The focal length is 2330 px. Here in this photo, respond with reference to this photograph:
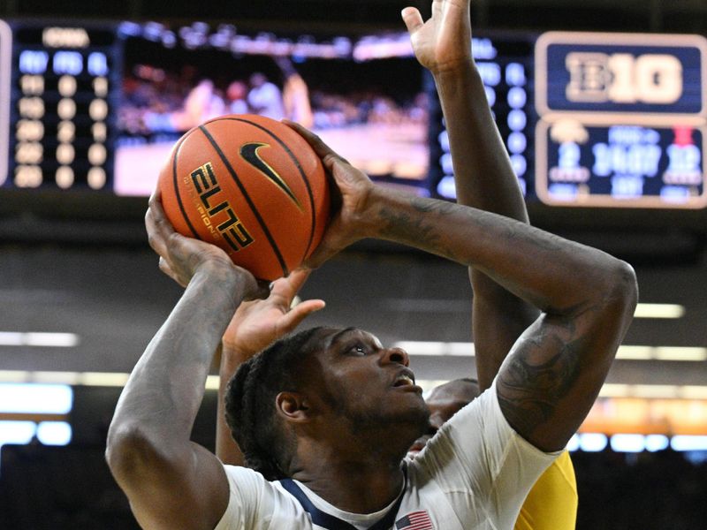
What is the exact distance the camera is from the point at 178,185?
14.4 ft

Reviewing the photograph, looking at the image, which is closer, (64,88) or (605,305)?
(605,305)

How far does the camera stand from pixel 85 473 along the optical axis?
16.5 m

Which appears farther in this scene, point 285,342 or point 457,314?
point 457,314

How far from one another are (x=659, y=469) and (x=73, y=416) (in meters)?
5.24

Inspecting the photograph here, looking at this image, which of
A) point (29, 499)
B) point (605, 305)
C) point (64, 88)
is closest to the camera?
point (605, 305)

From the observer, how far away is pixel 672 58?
1121 cm

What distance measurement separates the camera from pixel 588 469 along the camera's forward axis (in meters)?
16.8

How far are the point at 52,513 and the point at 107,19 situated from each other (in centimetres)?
617

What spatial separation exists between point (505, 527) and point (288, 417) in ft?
1.59

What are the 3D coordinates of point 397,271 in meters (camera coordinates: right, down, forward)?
(0.32, 0.05, 16.83)

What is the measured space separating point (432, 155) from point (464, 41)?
610cm

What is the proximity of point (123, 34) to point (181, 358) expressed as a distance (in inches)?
288

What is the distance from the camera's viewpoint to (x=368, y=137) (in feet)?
35.9

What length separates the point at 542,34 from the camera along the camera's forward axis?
36.7 ft

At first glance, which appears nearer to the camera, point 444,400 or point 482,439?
point 482,439

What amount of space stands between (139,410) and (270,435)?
2.99 ft

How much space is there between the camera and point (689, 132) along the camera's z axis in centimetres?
1105

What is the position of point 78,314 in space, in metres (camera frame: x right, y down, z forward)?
(-2.15, 0.38, 18.19)

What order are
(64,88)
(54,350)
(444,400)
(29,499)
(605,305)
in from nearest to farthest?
(605,305), (444,400), (64,88), (29,499), (54,350)

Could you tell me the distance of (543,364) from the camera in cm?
417

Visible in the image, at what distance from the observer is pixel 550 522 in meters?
4.76

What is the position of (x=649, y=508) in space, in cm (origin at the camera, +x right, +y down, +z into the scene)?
(213, 175, 1677)
